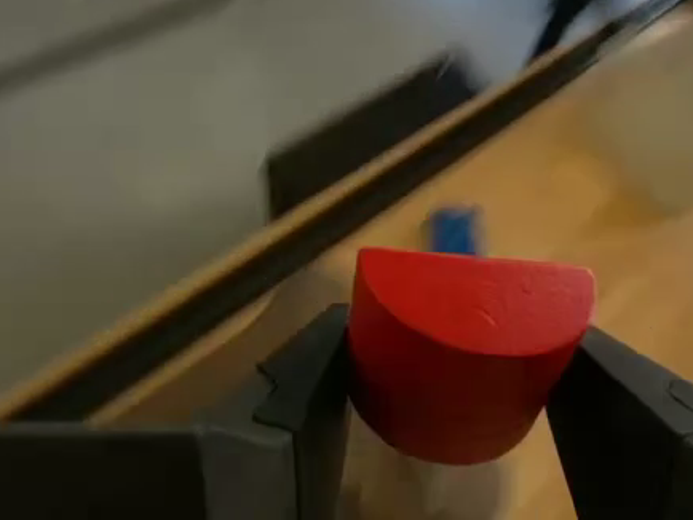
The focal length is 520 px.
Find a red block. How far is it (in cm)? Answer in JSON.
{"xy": [470, 350], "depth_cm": 7.0}
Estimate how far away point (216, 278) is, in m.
0.298
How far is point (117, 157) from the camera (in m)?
1.316
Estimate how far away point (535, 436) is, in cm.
30.9
